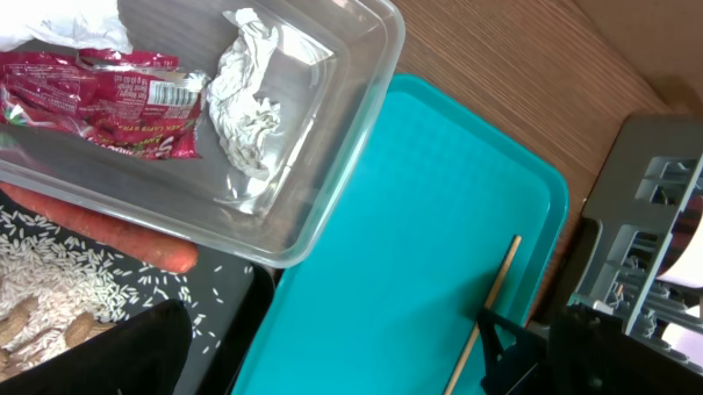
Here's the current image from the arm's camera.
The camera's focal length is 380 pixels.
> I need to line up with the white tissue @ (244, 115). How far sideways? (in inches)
left by 3.7 in
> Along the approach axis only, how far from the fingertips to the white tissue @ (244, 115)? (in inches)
~8.2 in
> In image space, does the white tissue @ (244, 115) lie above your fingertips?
yes
